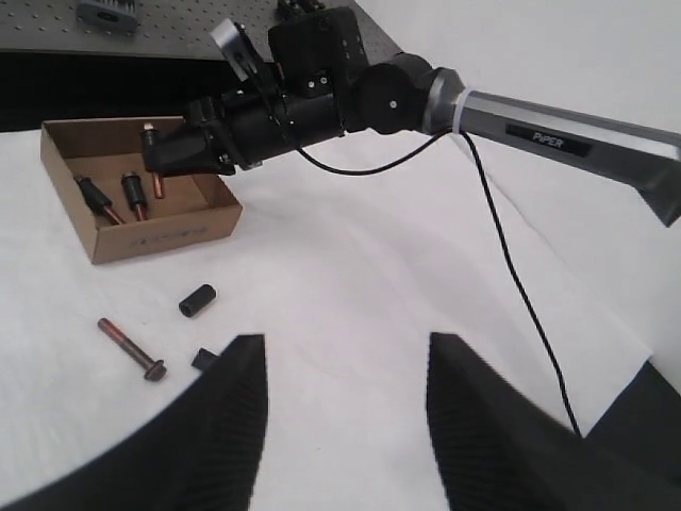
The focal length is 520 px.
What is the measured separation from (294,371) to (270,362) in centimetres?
2.5

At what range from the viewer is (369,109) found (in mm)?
451

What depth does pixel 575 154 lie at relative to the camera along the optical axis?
15.64 inches

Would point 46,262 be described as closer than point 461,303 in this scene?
Yes

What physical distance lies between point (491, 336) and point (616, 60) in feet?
1.434

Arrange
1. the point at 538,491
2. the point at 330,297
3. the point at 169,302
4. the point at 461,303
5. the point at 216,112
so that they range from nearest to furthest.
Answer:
the point at 538,491 → the point at 216,112 → the point at 169,302 → the point at 330,297 → the point at 461,303

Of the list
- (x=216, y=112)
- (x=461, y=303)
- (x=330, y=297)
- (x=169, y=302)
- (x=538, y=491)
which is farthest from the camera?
(x=461, y=303)

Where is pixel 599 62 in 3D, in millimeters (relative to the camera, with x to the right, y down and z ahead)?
(378, -249, 777)

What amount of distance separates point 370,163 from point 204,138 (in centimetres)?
42.0

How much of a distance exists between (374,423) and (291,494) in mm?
114

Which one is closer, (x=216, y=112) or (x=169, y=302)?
(x=216, y=112)

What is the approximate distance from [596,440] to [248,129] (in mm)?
555

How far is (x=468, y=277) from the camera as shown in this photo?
0.752 metres

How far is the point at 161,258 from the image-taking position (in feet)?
1.796

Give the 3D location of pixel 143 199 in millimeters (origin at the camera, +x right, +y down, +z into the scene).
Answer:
(-213, -36, 567)

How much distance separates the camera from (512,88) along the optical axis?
88.7 centimetres

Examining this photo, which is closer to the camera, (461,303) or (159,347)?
(159,347)

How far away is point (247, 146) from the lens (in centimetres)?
47.0

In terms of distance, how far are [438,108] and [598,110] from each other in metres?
0.478

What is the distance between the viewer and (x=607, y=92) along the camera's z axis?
2.555ft

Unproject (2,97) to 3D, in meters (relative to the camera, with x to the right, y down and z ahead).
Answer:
(-0.379, -0.151, 0.594)

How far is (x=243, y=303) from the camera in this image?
55.4 cm

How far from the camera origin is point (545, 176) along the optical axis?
0.885m
